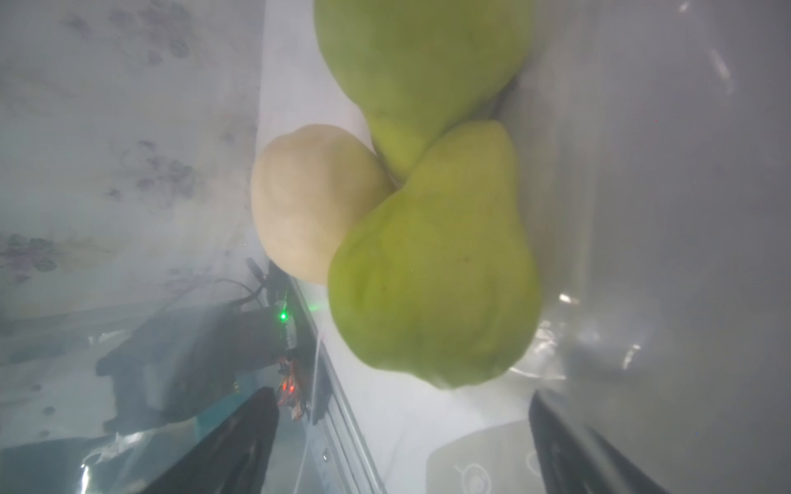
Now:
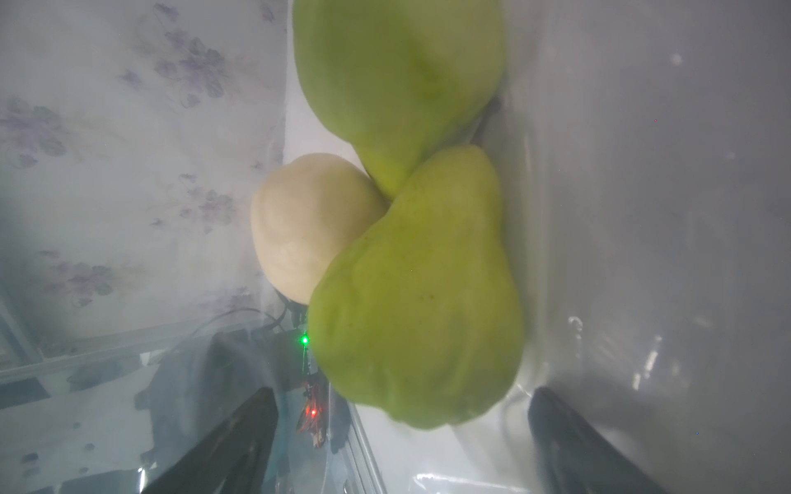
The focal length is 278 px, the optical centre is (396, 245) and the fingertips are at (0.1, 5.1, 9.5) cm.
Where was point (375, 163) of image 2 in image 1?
[393, 135]
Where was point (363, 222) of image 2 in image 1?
[370, 197]
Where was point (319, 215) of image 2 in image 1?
[328, 187]
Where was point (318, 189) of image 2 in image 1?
[327, 160]
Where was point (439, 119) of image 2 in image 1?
[469, 92]
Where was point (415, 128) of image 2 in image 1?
[445, 100]
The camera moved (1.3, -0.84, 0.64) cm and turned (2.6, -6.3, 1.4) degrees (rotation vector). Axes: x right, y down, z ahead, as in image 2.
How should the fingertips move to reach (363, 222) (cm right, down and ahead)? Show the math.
Same point in image 1: (370, 197)
Lens distortion: small
Without the rotation = (370, 197) rotated by (-2.6, 6.3, -1.4) degrees = (400, 210)
Shift in x = 400 − 363 = 37 px
Pixels from centre = 400 − 396 = 4 px
Depth = (focal length × move right − pixels from centre × move ahead) / shift = (278 × 1.3 − 4 × 0.64) / 37 = (361.4 − 2.56) / 37 = 358.84 / 37 = 9.7 cm
Right of the camera = (x − centre x) × depth / focal length = (363 − 396) × 9.7 / 278 = -1.2 cm
Down from the camera = (y − centre y) × depth / focal length = (222 − 245) × 9.7 / 278 = -0.8 cm
Offset = (right, down, depth) − fingertips = (-1.2, -0.8, 9.7) − (0.1, 5.1, 9.5) = (-1.3, -5.9, 0.2) cm
Between the fingers? no
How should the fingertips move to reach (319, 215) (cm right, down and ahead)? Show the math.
Same point in image 1: (328, 187)
Lens distortion: small
Without the rotation = (328, 187) rotated by (-2.6, 6.3, -1.4) degrees = (359, 202)
Shift in x = 359 − 319 = 40 px
Pixels from centre = 359 − 396 = -37 px
Depth = (focal length × move right − pixels from centre × move ahead) / shift = (278 × 1.3 − (-37) × 0.64) / 40 = (361.4 − (-23.68)) / 40 = 385.08 / 40 = 9.6 cm
Right of the camera = (x − centre x) × depth / focal length = (319 − 396) × 9.6 / 278 = -2.7 cm
Down from the camera = (y − centre y) × depth / focal length = (215 − 245) × 9.6 / 278 = -1.0 cm
Offset = (right, down, depth) − fingertips = (-2.7, -1.0, 9.6) − (0.1, 5.1, 9.5) = (-2.8, -6.1, 0.1) cm
Between the fingers? no
